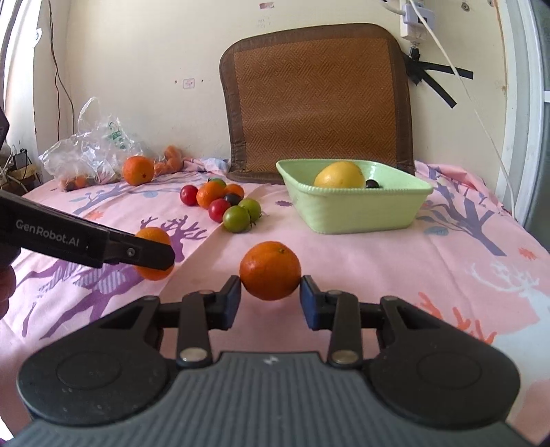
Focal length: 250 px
Q1. Tell me the distance from the camera to the spot at (x=239, y=162).
A1. 561 mm

Q2. Estimate the camera's range to the spot at (x=297, y=66).
A2. 444 mm

Q3. Depth to the spot at (x=397, y=38), please.
A3. 369 mm

Q4. depth of the spot at (x=246, y=314)
A4. 165 mm

Q5. In this picture, how far from the camera is the spot at (x=256, y=173)?
A5. 493 mm

Q6. Distance of the spot at (x=251, y=78) from the lens?
A6. 480 mm

Q7. Looking at this photo, what's the depth of the spot at (x=443, y=195)?
A7. 357 mm

Q8. Distance from the spot at (x=397, y=38) to the spot at (x=443, y=195)?
A8. 324 mm

